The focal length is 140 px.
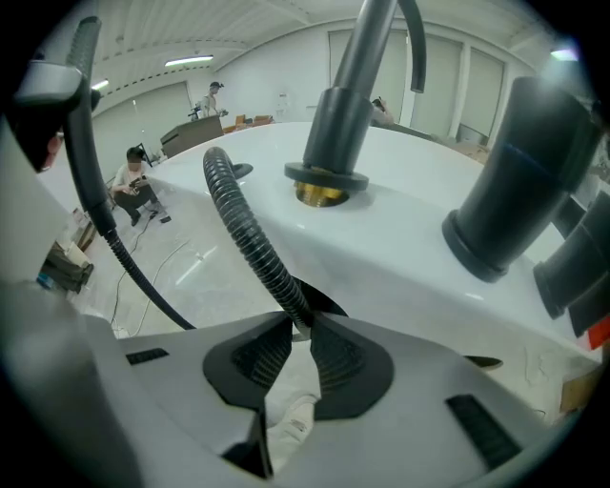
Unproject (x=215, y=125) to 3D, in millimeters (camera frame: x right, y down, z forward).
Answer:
(-898, -1175, 1072)

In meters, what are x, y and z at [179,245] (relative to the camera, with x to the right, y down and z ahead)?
(-0.943, 0.025, 0.882)

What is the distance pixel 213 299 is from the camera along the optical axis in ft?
2.022

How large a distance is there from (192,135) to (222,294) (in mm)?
1432

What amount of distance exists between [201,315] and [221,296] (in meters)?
0.140

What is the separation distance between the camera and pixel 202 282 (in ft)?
2.223

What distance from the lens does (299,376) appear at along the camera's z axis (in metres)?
0.421

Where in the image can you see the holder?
(234,172)

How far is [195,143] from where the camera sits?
1.009 meters

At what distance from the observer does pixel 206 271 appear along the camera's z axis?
2.372 ft

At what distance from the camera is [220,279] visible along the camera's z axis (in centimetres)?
68.6

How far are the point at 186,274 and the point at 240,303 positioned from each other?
43.9 cm

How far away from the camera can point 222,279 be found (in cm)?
68.7

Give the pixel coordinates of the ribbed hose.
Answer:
[247,234]

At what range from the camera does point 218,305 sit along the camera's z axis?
598 mm
